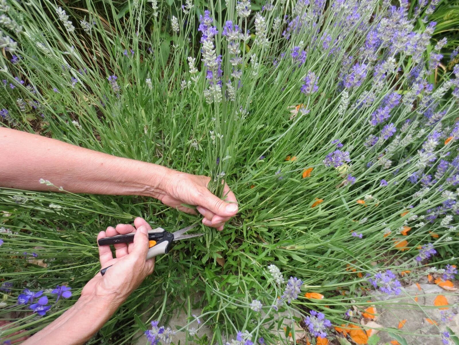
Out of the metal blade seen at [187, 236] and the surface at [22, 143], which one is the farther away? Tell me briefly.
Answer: The metal blade seen at [187, 236] is further away.
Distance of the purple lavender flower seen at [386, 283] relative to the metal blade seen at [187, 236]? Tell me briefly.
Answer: The distance is about 296 millimetres.
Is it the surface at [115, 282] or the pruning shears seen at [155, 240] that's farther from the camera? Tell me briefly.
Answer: The pruning shears seen at [155, 240] lies farther out.
